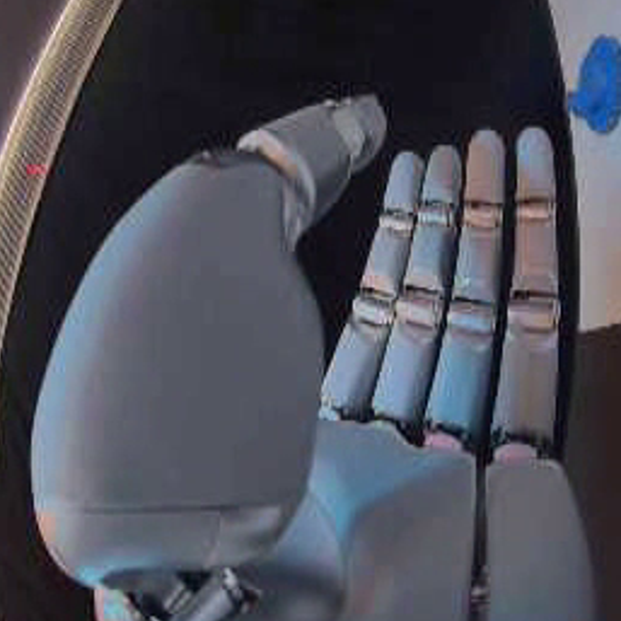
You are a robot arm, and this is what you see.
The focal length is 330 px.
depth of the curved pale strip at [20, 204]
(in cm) About 98.6 centimeters
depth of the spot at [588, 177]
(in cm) About 20.8 centimeters
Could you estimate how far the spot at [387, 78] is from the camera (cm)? About 63.2 centimeters
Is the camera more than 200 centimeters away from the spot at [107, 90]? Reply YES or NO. NO
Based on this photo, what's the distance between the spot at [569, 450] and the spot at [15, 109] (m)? About 1.758 meters
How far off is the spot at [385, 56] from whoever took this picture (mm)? About 641 millimeters
